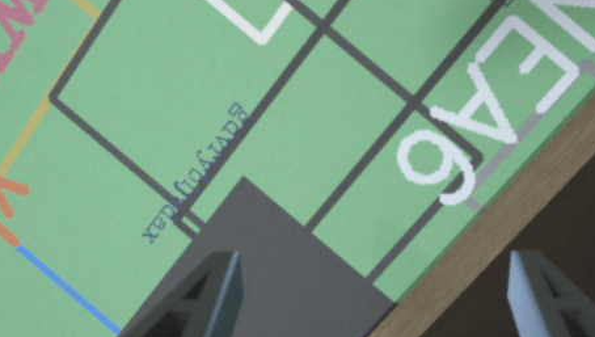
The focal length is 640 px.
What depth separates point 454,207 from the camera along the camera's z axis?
0.201m

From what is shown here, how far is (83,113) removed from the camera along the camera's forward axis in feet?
0.759

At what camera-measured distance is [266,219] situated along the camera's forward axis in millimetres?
221

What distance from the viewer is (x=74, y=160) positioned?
0.237 metres

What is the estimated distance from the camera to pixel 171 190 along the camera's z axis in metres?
0.229

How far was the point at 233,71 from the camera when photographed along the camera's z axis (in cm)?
21.1
